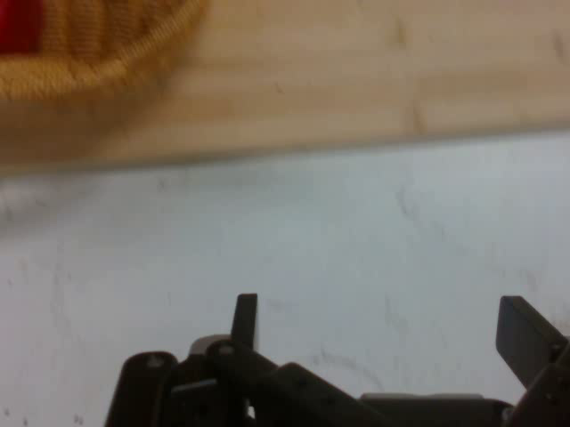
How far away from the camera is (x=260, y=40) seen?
42.7 centimetres

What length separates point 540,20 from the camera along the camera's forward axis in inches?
17.25

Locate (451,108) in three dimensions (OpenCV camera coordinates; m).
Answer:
(0.128, -0.081, 0.420)

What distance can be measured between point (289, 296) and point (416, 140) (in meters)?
0.15

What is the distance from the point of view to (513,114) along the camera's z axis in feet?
1.38

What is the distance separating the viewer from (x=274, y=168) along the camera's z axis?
0.41m

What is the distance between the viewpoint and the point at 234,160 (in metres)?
0.41

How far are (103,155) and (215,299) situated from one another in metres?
0.14

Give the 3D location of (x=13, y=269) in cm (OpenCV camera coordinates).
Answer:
(-19.2, 4.1, 38.5)

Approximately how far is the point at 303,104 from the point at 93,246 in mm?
189

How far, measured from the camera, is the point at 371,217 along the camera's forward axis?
1.316ft

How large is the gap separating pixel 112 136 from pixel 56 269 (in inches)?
4.17

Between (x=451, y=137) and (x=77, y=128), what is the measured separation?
0.28 meters

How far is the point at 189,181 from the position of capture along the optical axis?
1.326 feet

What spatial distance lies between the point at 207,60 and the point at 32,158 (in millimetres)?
150

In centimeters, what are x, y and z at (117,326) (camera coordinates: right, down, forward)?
(-11.7, 7.9, 37.8)

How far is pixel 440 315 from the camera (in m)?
0.39

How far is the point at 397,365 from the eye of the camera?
1.235 ft
